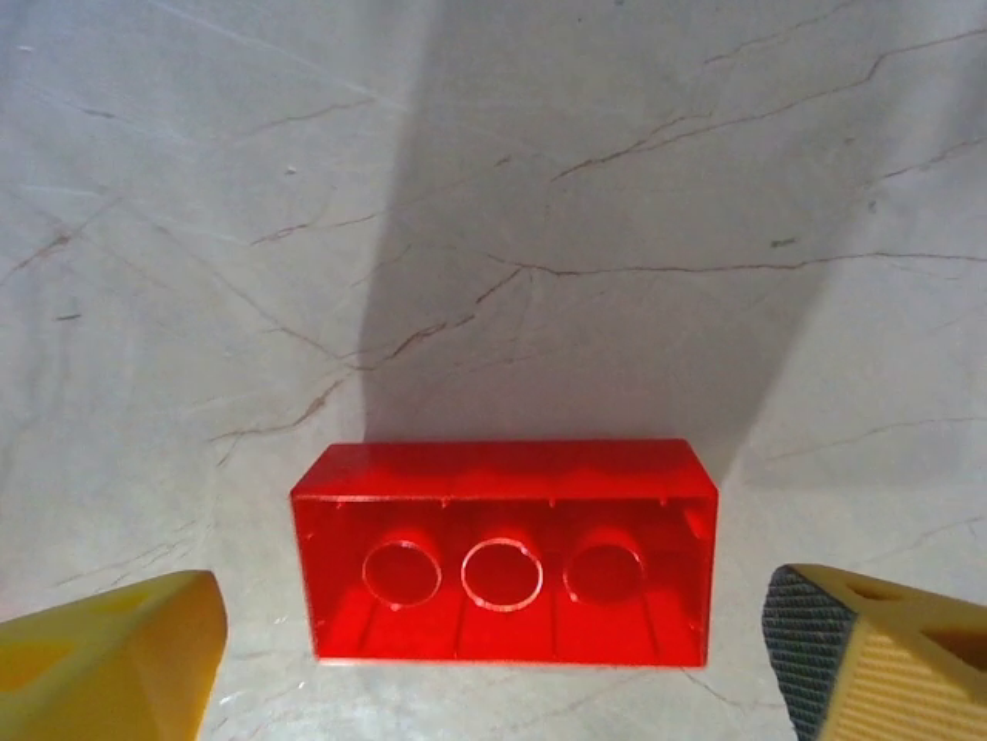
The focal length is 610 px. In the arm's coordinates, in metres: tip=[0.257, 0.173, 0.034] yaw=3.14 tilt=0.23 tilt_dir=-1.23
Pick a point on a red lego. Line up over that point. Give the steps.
Red lego: at (448, 551)
Going straight down, the gripper lands at: (497, 589)
Gap right in the image ≈ -0.008 m
Gap up in the image ≈ 0.005 m
Image right, in the arm's axes = (cos(yaw), sin(yaw)) = (cos(3.14), sin(3.14)) = (-1.000, 0.002)
Image up, in the arm's axes = (-sin(yaw), cos(yaw)) = (-0.002, -1.000)
Move = gap right × image right + gap up × image up = -0.008 × (-1.000, 0.002) + 0.005 × (-0.002, -1.000) = (0.008, -0.005) m
Target = tip + move = (0.257, 0.173) + (0.008, -0.005) = (0.265, 0.168) m
Distance to move = √(0.008² + (-0.005)²) = 0.009 m
Already lined up (within 0.02 m)? 0.009 < 0.02, so yes
